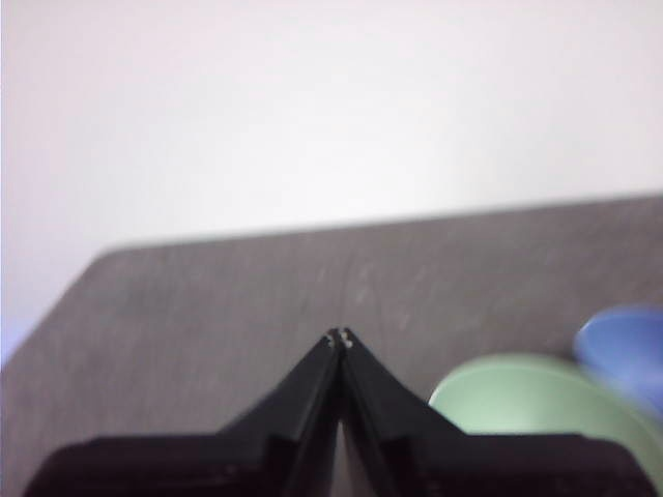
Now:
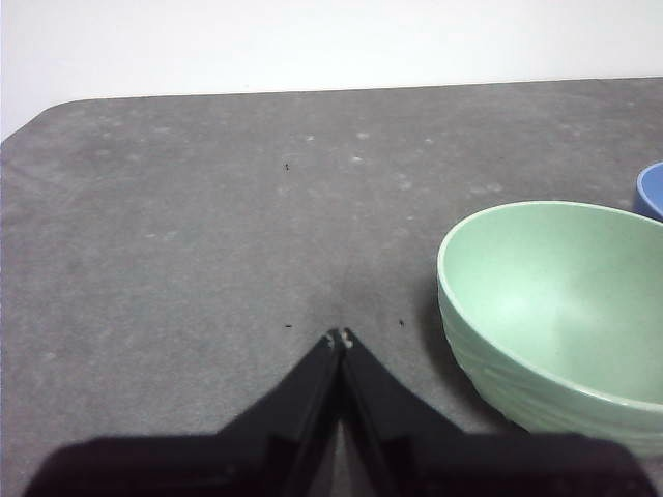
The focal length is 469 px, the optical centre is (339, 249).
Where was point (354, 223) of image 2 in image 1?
hidden
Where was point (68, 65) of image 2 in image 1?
[116, 220]
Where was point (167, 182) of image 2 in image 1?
[205, 328]
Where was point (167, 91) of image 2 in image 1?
[198, 235]
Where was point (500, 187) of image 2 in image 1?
[479, 323]
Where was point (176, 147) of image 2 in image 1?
[210, 292]
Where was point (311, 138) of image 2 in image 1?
[321, 277]
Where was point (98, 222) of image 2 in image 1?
[153, 370]
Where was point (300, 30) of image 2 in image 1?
[309, 182]
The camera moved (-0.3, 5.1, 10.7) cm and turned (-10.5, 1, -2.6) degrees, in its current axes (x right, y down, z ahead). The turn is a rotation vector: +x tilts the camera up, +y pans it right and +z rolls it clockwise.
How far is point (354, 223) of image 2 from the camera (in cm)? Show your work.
Same point in image 1: hidden, so can't triangulate
Depth by eye ≈ 41.3 cm
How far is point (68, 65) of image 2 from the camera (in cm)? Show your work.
Same point in image 1: (116, 220)
Lens distortion: small
Corrected for the turn = (116, 220) rotated by (10.5, -1, 2.6) degrees = (102, 120)
Parallax in y = 120 - 65 = 55 px
Pixels from centre = 120 - 249 = -129 px
Depth = (focal length × move down - pixels from centre × move ahead) / parallax = (469 × 5.1 - (-129) × 10.7) / 55 = (2391.9 - (-1380.3)) / 55 = 3772.2 / 55 = 68.6 cm
